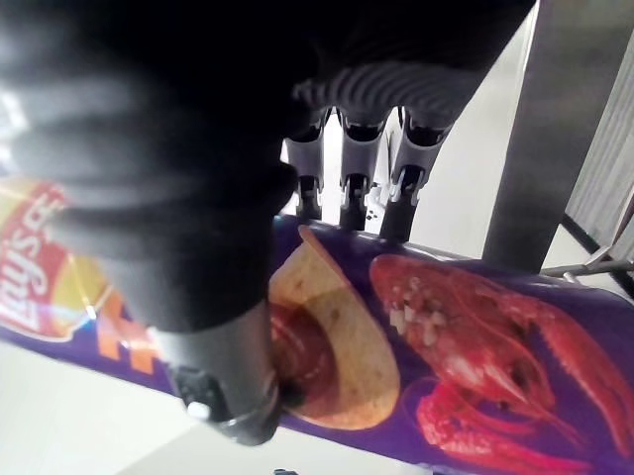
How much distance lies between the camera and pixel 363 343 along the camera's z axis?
0.092 meters

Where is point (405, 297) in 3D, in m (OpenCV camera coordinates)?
(0.030, 0.015, 0.095)

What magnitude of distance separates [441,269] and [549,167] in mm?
127

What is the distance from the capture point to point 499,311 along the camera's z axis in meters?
0.092

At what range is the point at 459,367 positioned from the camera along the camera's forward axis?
8.8 cm

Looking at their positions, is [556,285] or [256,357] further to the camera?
[556,285]

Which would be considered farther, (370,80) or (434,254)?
(434,254)

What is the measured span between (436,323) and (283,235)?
57mm

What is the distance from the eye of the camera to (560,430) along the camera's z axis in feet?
0.274

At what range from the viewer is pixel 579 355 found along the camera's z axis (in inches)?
3.36

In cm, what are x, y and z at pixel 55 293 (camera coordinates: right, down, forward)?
(-8.1, 1.4, 9.7)

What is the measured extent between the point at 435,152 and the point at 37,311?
148 mm

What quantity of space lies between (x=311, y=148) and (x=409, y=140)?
39 mm

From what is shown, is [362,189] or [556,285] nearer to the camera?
[556,285]

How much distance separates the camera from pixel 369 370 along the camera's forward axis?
0.297ft

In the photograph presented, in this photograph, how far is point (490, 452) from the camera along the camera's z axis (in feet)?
0.284

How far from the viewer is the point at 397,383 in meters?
0.089

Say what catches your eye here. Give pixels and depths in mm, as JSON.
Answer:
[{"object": "purple chips can", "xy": [475, 337], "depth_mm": 89}]
